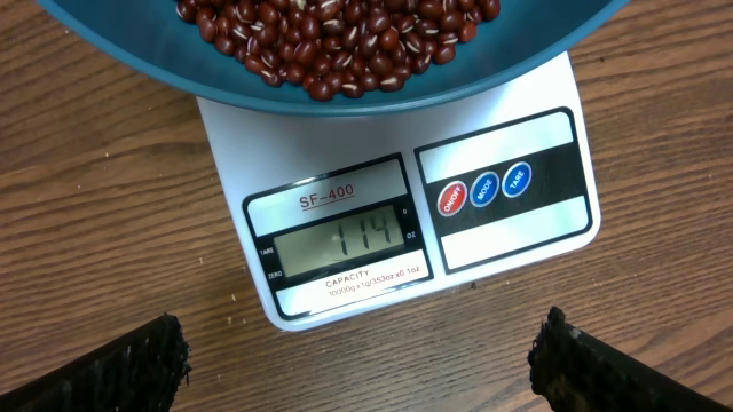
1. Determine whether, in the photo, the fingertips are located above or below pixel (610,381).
Above.
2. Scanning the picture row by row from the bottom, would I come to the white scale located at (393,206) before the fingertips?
No.
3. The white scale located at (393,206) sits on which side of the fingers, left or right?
Right.
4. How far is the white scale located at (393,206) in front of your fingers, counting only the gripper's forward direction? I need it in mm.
Approximately 69 mm.
